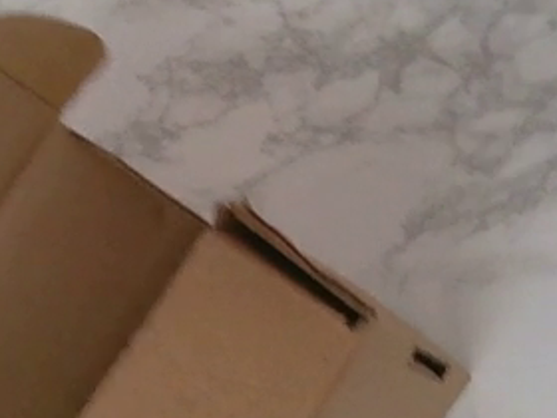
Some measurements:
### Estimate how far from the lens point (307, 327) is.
19.0 centimeters

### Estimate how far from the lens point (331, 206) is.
37.9 centimeters

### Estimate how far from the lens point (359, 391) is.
20.7 centimeters

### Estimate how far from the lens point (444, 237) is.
35.1 centimeters

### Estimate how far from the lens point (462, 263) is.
34.4 centimeters

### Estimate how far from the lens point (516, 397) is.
31.7 centimeters

